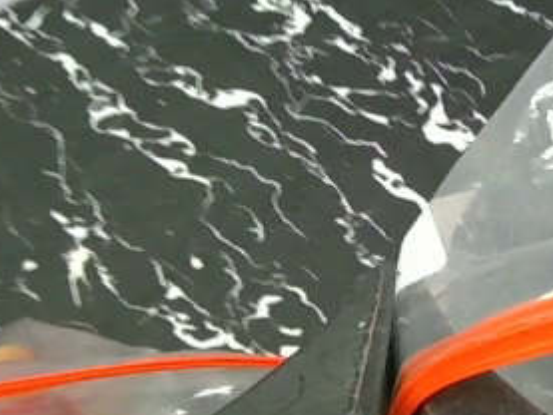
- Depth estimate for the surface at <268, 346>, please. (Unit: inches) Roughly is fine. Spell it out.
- Sixteen inches
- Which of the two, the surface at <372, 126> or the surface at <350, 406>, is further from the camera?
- The surface at <372, 126>
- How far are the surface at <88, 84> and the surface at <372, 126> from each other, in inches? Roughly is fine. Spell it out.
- Seven inches
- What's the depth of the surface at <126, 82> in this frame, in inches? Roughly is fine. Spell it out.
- Twenty-one inches
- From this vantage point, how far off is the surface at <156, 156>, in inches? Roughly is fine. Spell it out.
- Nineteen inches
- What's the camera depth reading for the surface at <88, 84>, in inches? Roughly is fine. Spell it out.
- Twenty-one inches
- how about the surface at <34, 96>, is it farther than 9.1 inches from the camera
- Yes
